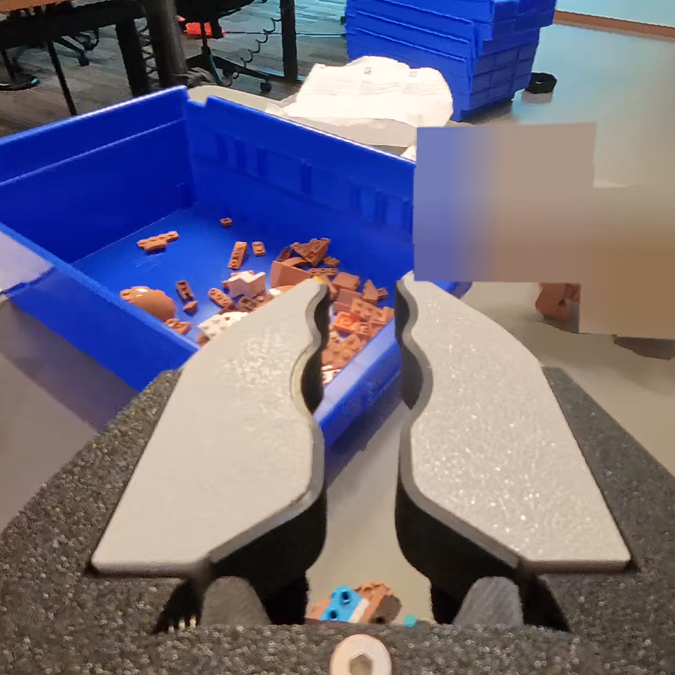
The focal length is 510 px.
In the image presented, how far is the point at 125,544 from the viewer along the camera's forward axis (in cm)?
6.8

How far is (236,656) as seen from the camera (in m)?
0.052

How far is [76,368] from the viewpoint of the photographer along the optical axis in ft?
1.125

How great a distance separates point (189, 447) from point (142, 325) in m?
0.163

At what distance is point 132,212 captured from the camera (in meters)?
0.445

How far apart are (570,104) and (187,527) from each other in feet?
3.595

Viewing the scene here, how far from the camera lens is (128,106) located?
40.9 centimetres

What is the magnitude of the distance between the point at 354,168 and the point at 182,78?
0.501 metres

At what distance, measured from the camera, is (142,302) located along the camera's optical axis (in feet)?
1.171

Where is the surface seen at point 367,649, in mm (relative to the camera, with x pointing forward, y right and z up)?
(53, 3, -32)

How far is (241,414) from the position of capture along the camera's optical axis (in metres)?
0.087

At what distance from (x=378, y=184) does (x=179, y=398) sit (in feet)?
1.010

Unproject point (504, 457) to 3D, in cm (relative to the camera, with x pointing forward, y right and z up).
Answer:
(7.6, 2.5, -1.8)

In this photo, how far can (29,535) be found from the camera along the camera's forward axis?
69 mm

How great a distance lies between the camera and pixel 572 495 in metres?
0.070

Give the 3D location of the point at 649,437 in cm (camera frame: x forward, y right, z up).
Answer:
(30.4, 19.2, -6.0)
